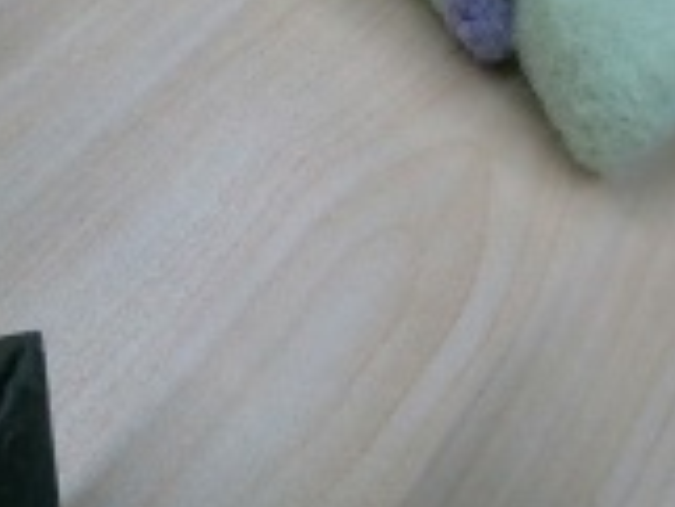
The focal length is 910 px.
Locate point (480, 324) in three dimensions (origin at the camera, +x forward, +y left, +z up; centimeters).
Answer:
(13.5, -2.1, -1.1)

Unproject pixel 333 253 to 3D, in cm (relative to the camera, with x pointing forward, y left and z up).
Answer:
(13.7, 0.1, 0.0)

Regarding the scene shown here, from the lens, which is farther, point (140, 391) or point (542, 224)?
point (542, 224)

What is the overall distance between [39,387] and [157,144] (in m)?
0.063

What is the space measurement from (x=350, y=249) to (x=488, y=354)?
0.084ft

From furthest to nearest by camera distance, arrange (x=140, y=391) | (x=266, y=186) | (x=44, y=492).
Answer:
(x=266, y=186) > (x=140, y=391) > (x=44, y=492)

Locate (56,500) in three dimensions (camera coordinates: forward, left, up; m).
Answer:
(0.103, 0.032, -0.028)

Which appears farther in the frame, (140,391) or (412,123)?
(412,123)

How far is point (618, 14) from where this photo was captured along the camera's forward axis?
143 mm

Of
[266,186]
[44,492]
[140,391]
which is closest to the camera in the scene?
[44,492]

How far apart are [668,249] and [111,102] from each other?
0.092m

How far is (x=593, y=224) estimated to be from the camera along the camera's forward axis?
14.9 centimetres

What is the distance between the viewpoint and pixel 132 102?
14.5 cm

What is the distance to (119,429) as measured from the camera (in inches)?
4.57

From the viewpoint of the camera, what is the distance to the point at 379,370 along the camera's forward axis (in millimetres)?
127

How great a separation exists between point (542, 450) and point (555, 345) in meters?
0.017

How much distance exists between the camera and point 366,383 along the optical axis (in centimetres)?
12.6

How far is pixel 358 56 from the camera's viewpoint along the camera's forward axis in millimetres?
159

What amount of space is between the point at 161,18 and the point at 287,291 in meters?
0.055

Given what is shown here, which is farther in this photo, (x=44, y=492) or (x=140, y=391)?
(x=140, y=391)

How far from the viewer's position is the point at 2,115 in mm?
139

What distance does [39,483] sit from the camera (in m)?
0.086

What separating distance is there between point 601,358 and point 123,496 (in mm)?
72
